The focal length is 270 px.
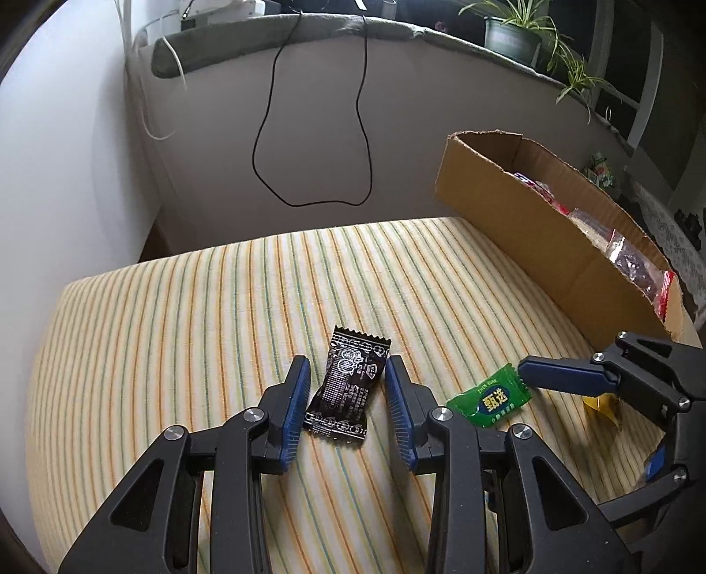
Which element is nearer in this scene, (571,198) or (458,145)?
(458,145)

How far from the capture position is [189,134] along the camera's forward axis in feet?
1.058

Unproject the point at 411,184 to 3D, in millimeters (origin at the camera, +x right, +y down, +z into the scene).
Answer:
(136, -230, 530)

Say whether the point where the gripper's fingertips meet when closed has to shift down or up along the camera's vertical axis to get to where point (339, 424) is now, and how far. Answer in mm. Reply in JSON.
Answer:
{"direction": "down", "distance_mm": 21}

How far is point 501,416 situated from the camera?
0.106 metres

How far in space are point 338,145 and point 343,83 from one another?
0.376 feet

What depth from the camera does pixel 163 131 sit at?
0.985 ft

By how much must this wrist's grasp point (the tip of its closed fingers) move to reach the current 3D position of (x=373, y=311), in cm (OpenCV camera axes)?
(1.4, -2.5, 1.6)

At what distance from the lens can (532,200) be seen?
0.468 feet

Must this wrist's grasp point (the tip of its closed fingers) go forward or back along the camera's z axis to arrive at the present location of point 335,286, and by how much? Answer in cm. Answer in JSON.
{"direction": "forward", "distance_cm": 2.5}

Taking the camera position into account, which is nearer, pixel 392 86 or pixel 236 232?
pixel 392 86

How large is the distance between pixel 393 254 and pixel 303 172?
33.9cm

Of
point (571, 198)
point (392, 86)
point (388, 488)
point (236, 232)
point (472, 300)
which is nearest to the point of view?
point (388, 488)

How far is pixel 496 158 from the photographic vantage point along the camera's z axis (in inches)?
9.62

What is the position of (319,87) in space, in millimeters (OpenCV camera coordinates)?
(-43, -317, 329)

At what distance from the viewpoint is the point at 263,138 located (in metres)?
0.369

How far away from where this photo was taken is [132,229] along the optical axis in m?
0.310

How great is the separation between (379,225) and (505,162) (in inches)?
8.13

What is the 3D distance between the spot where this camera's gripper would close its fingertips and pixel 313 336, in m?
0.022

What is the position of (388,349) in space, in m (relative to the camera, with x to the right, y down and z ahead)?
(0.019, 0.026, 0.125)

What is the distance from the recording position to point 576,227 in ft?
0.396

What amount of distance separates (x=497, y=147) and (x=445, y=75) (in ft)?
0.839

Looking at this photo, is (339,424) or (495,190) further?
(495,190)

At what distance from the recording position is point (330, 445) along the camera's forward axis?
10.2cm

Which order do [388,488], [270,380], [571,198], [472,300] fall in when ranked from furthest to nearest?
[571,198] > [472,300] > [270,380] > [388,488]

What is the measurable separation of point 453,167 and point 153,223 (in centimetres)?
51.7

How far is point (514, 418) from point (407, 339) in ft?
0.242
